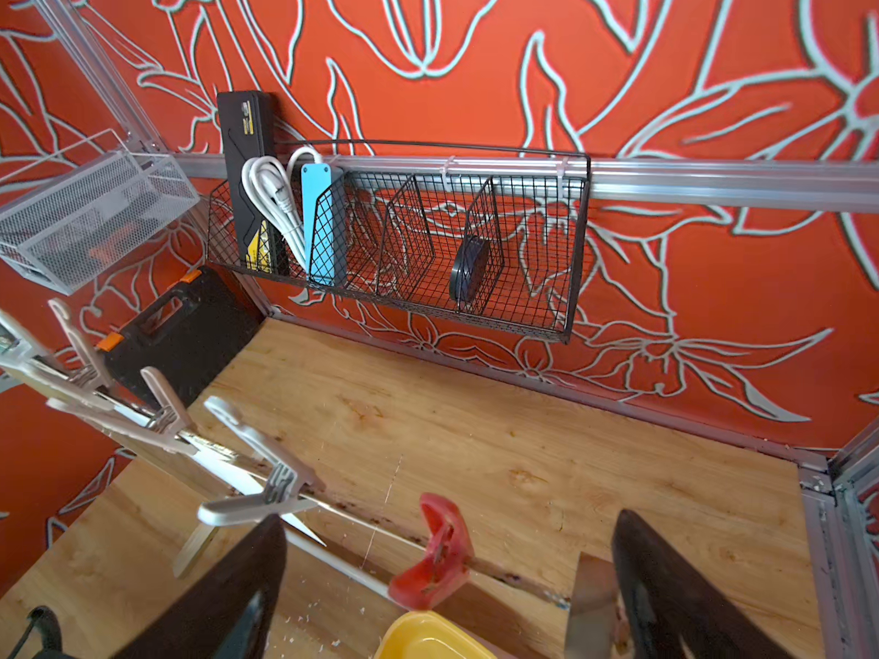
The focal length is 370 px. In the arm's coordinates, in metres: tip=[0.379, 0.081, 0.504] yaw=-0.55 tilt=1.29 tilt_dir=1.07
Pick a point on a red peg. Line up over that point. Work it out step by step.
Red peg: pixel (437, 556)
Where the gripper would land: (472, 578)
Error right in the image ≈ -0.010 m
Error up in the image ≈ 0.005 m
Image right, in the arm's axes = (cos(yaw), sin(yaw)) = (cos(-0.55), sin(-0.55)) = (0.853, -0.523)
Image up, in the arm's axes = (-sin(yaw), cos(yaw)) = (0.523, 0.853)
Move = error right * image right + error up * image up = -0.010 * (0.853, -0.523) + 0.005 * (0.523, 0.853) = (-0.006, 0.009) m
New position = tip + move = (0.379, 0.081) + (-0.006, 0.009) = (0.373, 0.090) m
Distance to move = sqrt((-0.006)^2 + 0.009^2) = 0.011 m
Lined up already (within 0.02 m)? 0.011 < 0.02, so yes
